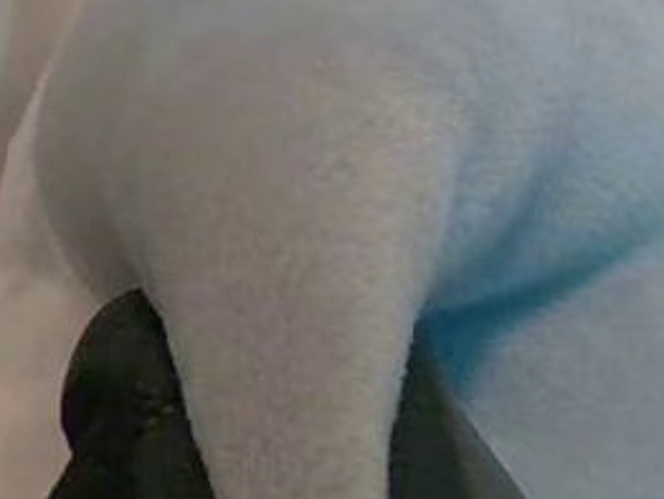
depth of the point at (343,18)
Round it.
3 inches.
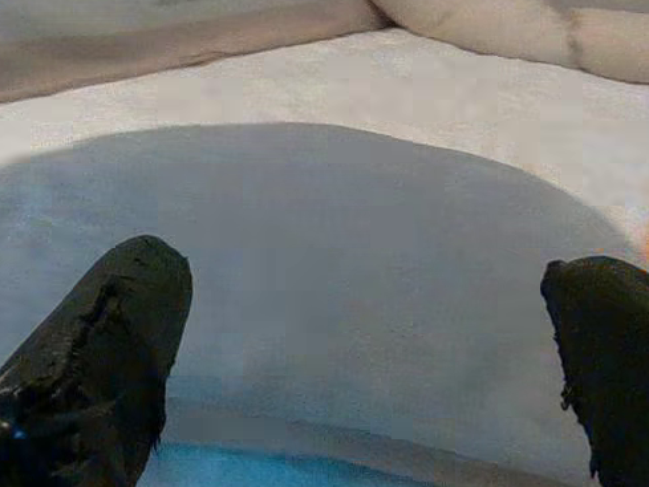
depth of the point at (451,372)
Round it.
8 inches.
